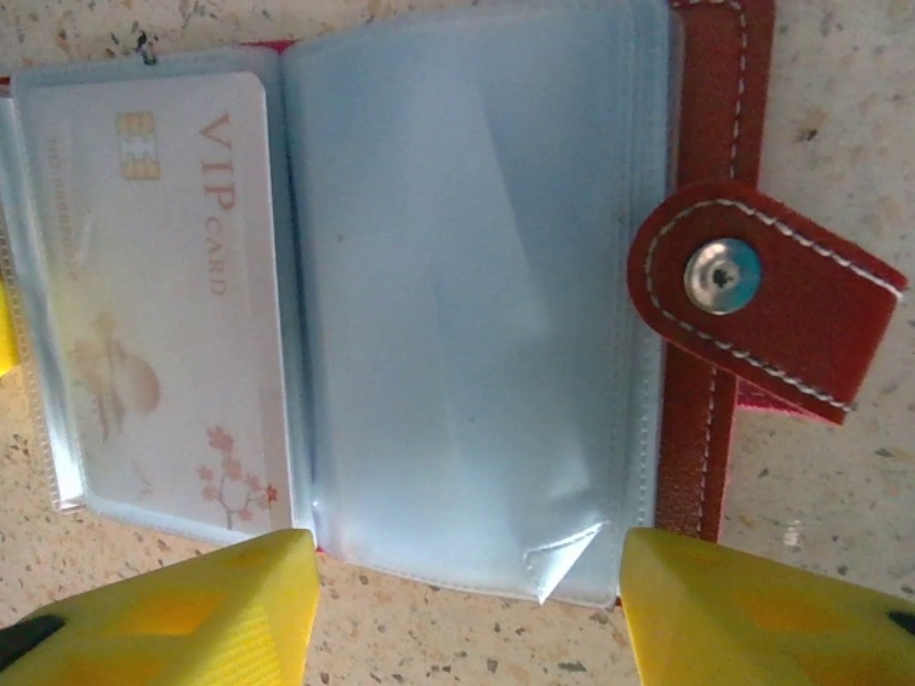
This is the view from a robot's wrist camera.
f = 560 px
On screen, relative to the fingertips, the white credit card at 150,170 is higher.
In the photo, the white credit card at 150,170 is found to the left of the gripper.
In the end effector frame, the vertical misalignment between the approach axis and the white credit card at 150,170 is 5.7 centimeters up.
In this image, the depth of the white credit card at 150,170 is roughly 9.9 centimeters.
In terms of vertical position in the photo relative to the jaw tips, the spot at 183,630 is further down.
